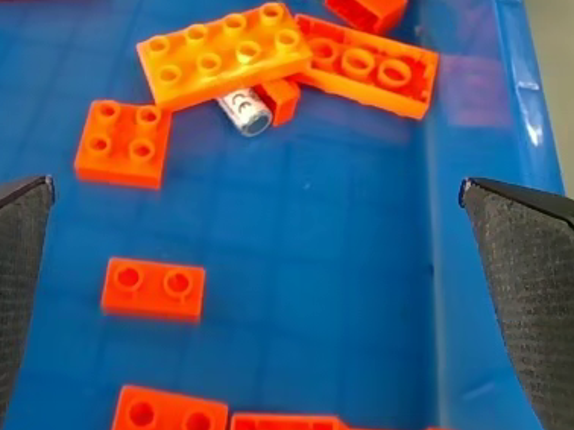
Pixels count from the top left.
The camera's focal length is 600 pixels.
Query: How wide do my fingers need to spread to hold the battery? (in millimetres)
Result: approximately 14 millimeters
